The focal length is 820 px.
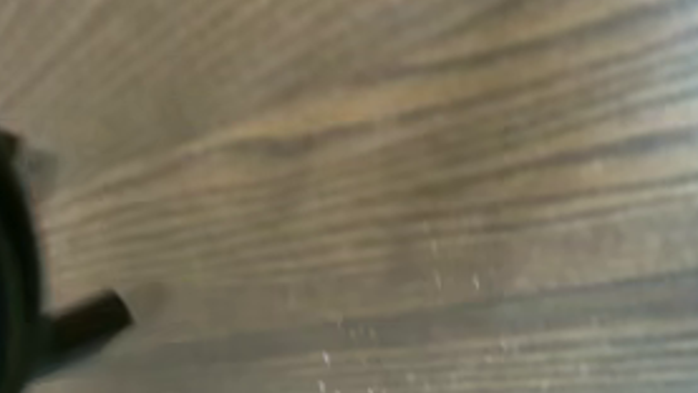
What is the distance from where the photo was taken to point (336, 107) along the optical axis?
10.13 inches

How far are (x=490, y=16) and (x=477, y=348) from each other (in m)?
0.094

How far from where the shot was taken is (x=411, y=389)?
254 millimetres

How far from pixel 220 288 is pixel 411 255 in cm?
8.5

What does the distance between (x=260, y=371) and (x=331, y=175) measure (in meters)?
0.080

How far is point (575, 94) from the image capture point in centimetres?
21.2

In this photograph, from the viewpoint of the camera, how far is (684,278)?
0.659 feet

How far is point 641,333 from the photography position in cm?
20.9

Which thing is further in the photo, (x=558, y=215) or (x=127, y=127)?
(x=127, y=127)

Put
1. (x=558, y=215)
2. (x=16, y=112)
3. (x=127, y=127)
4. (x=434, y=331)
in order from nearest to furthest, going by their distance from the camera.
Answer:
1. (x=558, y=215)
2. (x=434, y=331)
3. (x=127, y=127)
4. (x=16, y=112)

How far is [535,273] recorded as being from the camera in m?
0.224

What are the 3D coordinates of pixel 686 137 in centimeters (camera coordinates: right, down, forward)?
(8.0, -1.4, 19.7)

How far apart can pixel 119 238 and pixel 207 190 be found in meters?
0.057

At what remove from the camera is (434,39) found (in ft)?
0.769

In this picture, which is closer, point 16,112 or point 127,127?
point 127,127

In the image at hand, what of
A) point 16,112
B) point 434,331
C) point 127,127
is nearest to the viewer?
point 434,331

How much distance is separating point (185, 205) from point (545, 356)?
0.477 ft

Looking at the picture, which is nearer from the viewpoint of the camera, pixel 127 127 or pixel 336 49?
pixel 336 49

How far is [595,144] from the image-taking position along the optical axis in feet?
0.691

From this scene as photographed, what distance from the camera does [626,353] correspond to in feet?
0.695

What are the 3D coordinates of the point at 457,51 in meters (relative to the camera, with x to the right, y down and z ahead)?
(0.030, -0.040, 0.231)

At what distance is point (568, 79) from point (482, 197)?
4.0 centimetres

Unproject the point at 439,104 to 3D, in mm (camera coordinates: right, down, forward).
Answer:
(26, -26, 236)
